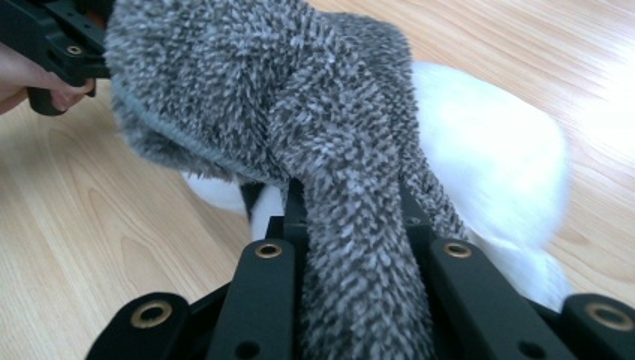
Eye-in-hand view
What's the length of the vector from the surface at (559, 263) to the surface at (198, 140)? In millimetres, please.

I'd say 227mm.

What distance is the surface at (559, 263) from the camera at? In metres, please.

Around 0.205m.

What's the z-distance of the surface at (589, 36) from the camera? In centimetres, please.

About 27.9cm.

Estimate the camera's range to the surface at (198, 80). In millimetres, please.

87mm from the camera.

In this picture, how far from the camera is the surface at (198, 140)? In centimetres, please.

Its depth is about 9.3cm.

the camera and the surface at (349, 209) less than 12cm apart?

Yep.

